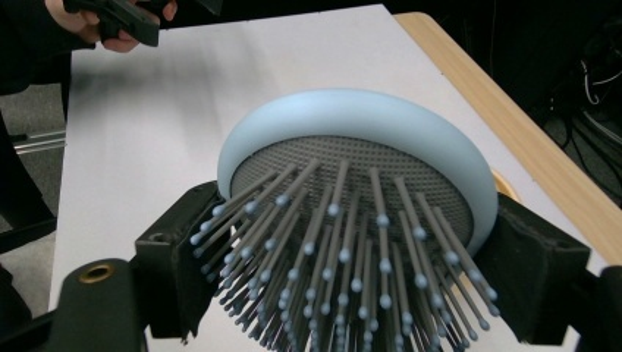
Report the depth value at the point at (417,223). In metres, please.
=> roughly 0.062 metres
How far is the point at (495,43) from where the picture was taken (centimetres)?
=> roughly 132.4 centimetres
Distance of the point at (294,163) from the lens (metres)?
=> roughly 0.070 metres
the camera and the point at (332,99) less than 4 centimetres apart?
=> no
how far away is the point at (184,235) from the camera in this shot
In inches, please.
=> roughly 2.8 inches
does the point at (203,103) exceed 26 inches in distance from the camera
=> no
